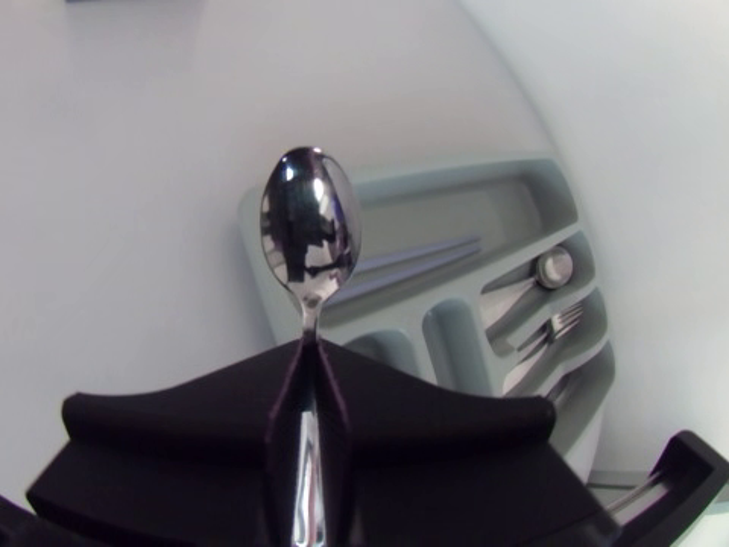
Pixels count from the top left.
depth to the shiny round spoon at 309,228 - 0.09 m
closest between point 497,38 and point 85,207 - point 85,207
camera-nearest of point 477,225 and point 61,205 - point 61,205
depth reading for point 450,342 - 0.23 m
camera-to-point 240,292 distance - 0.19 m
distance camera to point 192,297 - 0.17 m
